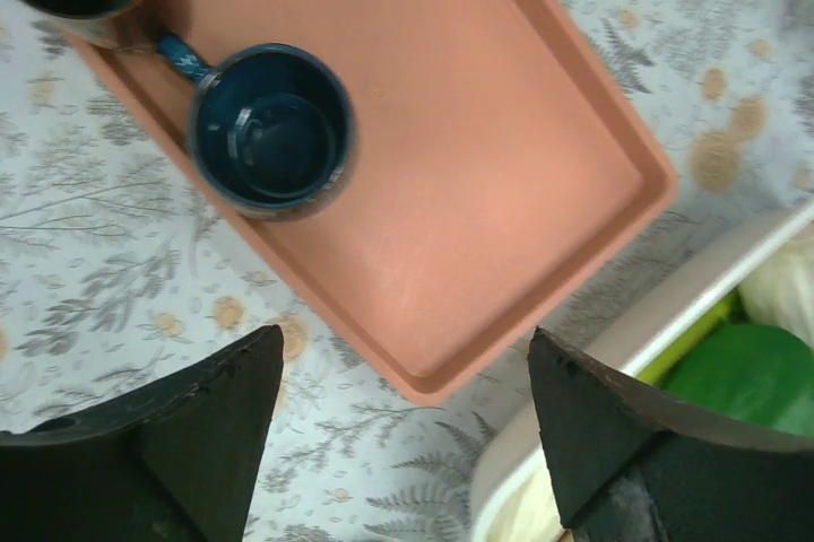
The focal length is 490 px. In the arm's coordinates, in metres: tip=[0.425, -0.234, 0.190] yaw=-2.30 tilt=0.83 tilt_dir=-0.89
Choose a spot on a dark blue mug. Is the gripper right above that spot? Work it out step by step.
Dark blue mug: pixel (270, 130)
Spot straight below the gripper: (361, 290)
Offset right in the picture ≈ -0.053 m
Offset up in the picture ≈ 0.096 m
Picture right, in the arm's axes = (cos(yaw), sin(yaw)) = (cos(-2.30), sin(-2.30)) = (-0.666, -0.746)
Picture up, in the arm's axes = (-sin(yaw), cos(yaw)) = (0.746, -0.666)
Move = offset right × picture right + offset up × picture up = -0.053 × (-0.666, -0.746) + 0.096 × (0.746, -0.666) = (0.107, -0.024) m
Goal = tip + move = (0.425, -0.234) + (0.107, -0.024) = (0.532, -0.258) m
Distance to move = √(0.107² + (-0.024)²) = 0.110 m
Lined up (within 0.02 m)? 0.110 ≥ 0.02, so no
